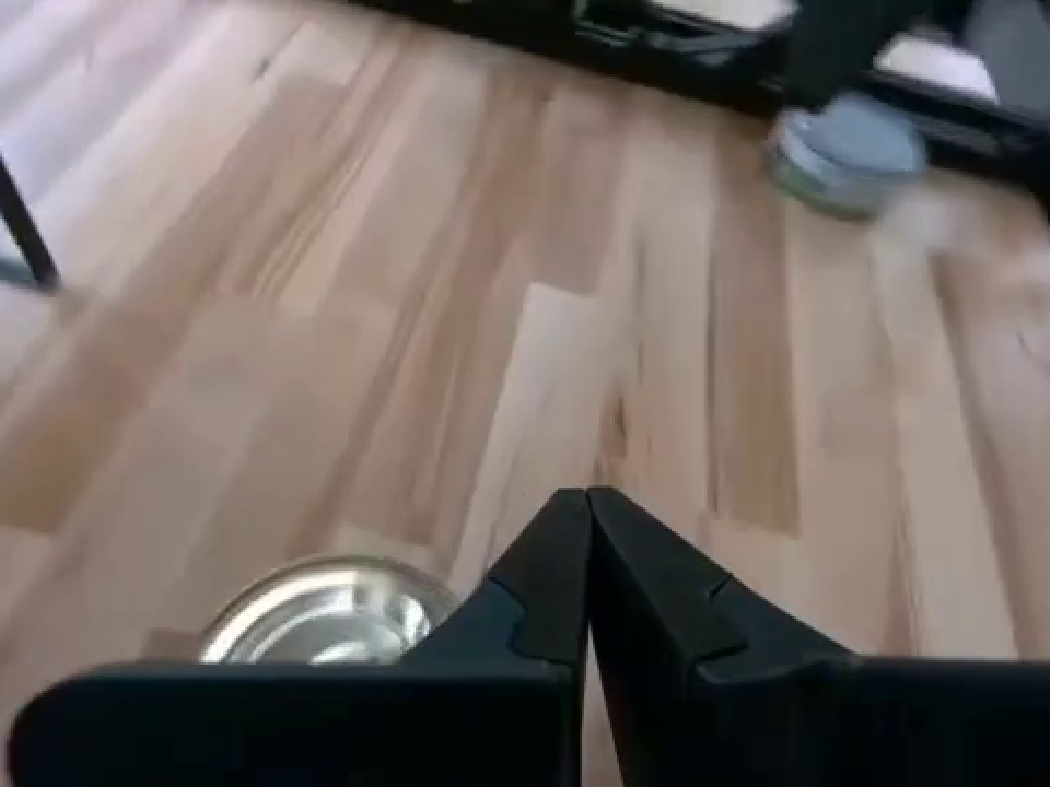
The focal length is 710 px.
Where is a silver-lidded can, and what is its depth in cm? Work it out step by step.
Pixel: (845, 149)
Endpoints: (776, 127), (910, 180)
Apparent size = √((910 - 776)² + (180 - 127)²) = 144 px
Actual size ≈ 8.2 cm
Distance = focal length · actual size / apparent size = 710 · 8.2 / 144 = 40.4 cm
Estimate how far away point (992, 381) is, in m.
0.358
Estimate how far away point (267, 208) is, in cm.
33.6
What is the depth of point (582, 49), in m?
0.453
